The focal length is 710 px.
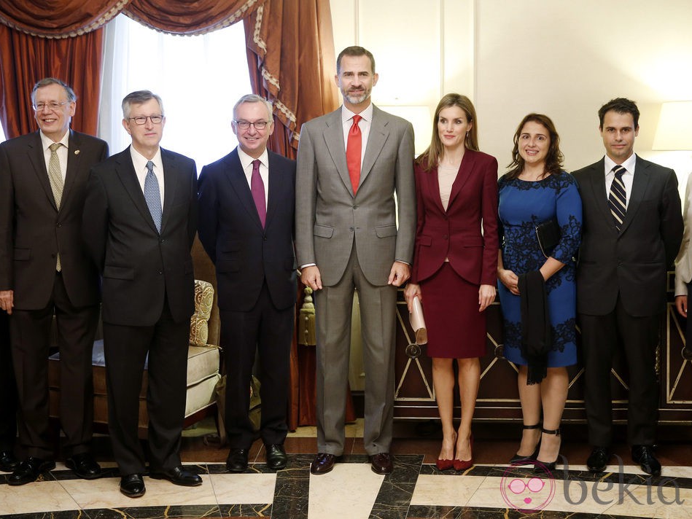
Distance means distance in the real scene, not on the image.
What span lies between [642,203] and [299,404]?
2145mm

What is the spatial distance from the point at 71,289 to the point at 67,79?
1541mm

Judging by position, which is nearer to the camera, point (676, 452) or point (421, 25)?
point (676, 452)

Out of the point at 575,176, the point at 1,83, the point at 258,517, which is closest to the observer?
the point at 258,517

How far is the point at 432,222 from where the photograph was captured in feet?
10.6

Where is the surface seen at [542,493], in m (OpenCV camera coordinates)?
(0.84, 1.00, 3.05)

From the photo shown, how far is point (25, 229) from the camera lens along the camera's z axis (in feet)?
10.5

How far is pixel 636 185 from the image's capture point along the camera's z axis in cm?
321

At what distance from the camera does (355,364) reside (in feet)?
14.2

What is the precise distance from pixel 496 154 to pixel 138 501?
2781 mm

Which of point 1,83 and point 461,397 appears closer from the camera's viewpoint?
point 461,397

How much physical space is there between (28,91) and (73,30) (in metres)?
0.44

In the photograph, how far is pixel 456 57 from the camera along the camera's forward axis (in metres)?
4.28

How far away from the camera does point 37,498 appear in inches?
120

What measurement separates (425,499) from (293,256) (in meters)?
1.21

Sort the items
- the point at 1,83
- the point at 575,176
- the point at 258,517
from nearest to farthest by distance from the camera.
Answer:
the point at 258,517 < the point at 575,176 < the point at 1,83

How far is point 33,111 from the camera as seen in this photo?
13.5 ft

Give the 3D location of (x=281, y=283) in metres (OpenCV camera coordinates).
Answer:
(-0.29, 0.11, 3.23)

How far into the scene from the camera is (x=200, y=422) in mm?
4213

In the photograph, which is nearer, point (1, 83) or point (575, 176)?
point (575, 176)

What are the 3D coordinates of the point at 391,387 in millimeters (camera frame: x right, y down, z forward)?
(216, 601, 3344)

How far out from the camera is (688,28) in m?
4.24

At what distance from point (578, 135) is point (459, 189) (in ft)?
4.98
